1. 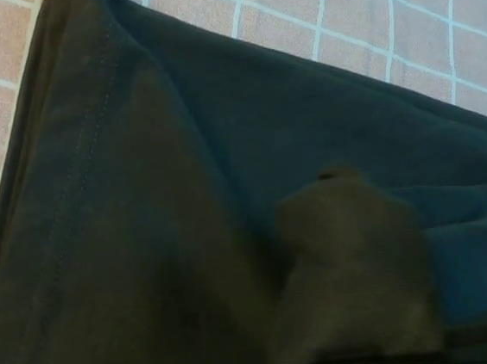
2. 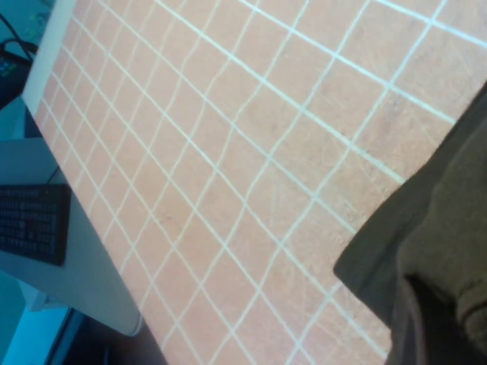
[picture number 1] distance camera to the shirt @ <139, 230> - 33.3 cm
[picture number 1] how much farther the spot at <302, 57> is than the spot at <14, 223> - 9.2 cm
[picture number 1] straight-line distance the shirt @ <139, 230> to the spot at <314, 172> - 9.7 cm
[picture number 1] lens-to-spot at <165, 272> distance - 33.2 cm
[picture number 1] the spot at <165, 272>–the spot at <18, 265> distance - 6.0 cm
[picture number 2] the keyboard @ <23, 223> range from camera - 97.9 cm
